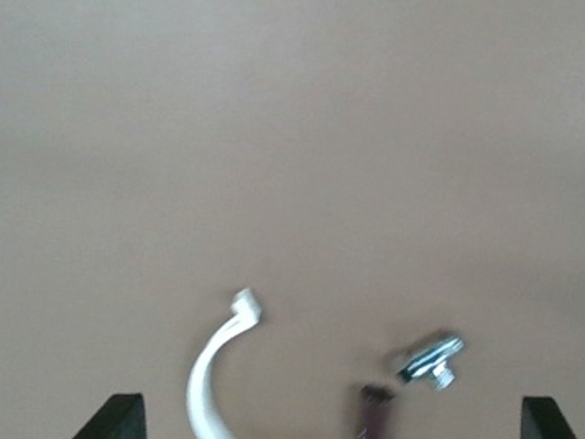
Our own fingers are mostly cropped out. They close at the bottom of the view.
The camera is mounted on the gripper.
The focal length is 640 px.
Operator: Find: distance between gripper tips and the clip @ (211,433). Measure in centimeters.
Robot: approx. 43.4 centimeters
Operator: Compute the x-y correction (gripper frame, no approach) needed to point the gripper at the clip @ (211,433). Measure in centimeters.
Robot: left 13.1 centimeters and down 18.1 centimeters
